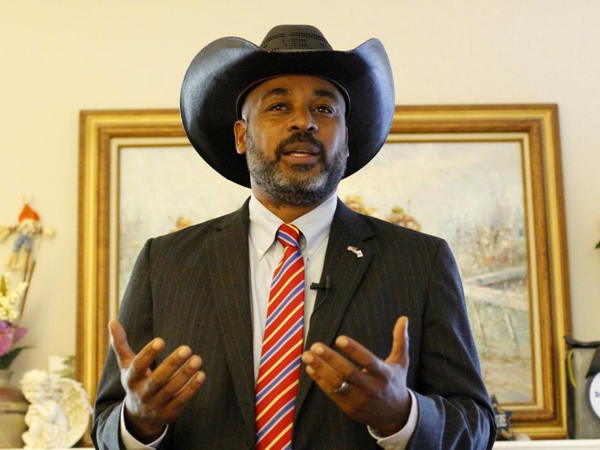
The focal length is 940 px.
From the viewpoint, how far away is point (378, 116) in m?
2.02

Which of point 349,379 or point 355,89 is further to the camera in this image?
point 355,89

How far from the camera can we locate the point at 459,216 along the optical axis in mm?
3172

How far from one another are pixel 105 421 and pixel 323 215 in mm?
554

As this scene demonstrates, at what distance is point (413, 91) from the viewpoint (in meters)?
3.22

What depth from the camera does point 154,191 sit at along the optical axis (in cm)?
316

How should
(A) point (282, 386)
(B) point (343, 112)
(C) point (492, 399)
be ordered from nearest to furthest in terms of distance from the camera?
(A) point (282, 386) → (B) point (343, 112) → (C) point (492, 399)

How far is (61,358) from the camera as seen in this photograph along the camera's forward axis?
307 centimetres

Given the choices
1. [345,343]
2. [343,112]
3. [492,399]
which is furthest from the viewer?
[492,399]

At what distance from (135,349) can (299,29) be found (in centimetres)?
74

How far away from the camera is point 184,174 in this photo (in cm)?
317

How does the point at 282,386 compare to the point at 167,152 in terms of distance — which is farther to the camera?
the point at 167,152

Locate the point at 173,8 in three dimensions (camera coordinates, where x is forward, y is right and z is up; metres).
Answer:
(3.28, -0.44, 0.76)

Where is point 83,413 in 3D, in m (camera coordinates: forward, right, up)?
(2.93, -0.68, -0.59)

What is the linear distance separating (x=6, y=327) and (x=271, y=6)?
1403 mm

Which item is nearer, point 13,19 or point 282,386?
point 282,386

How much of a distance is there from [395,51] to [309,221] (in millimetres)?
1629

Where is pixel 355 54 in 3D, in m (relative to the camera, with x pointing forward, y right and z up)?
(1.84, 0.11, 0.34)

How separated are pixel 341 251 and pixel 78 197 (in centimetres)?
164

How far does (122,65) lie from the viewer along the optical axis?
10.6 ft

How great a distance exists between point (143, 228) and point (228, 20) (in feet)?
2.58

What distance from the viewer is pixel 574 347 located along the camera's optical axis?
2.95 meters

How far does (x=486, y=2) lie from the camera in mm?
3299
